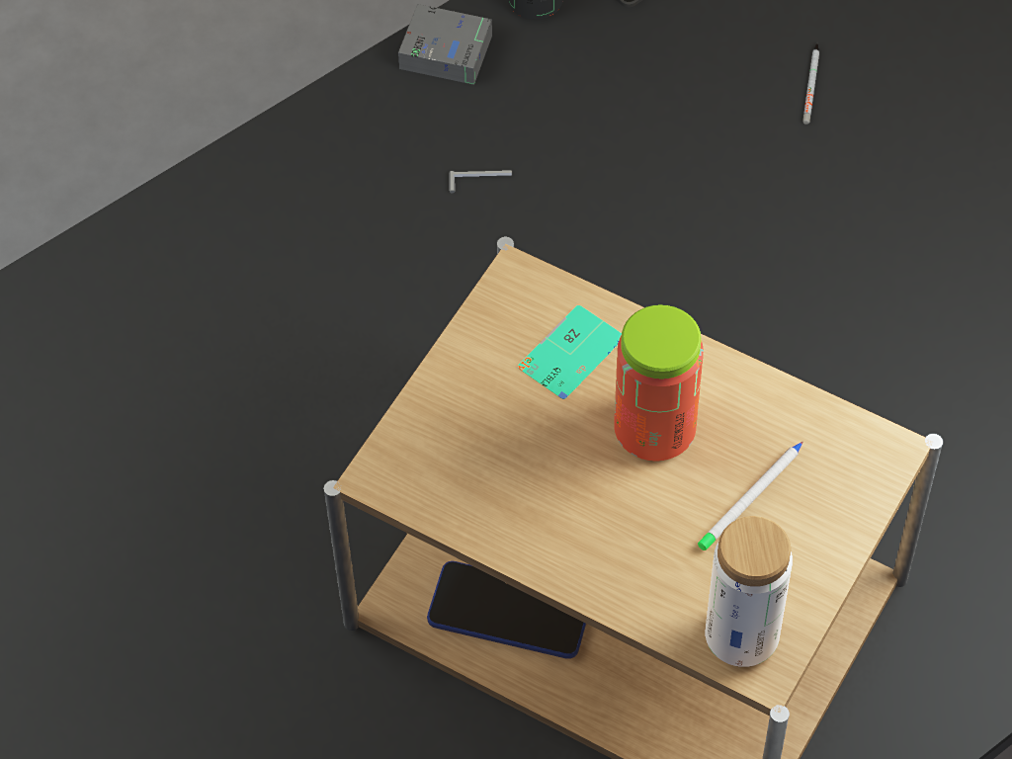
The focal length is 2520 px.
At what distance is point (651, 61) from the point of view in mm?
2713

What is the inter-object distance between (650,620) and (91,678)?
56.8 cm

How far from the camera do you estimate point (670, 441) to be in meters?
2.12

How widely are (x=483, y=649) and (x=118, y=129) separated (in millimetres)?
1495

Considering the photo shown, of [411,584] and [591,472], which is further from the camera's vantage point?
[411,584]

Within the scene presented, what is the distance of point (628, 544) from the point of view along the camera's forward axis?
211.0cm

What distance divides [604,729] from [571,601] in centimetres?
24.0

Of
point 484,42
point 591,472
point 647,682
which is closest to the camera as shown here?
point 591,472

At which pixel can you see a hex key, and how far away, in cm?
(474, 174), 262.9 cm

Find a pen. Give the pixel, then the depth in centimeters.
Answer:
[749,496], 212.2 centimeters

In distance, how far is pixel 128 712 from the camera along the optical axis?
2.31 m

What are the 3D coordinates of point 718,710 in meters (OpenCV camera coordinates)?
(0.193, 0.299, 2.286)

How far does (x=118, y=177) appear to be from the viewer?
11.607 ft

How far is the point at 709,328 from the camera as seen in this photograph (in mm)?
2527

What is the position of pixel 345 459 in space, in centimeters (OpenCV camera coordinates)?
(-15.6, 7.7, 245.0)

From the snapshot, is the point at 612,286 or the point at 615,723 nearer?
the point at 615,723

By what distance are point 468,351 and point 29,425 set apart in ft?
1.68

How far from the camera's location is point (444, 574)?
235.6cm

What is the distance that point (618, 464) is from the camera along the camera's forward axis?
2151 mm
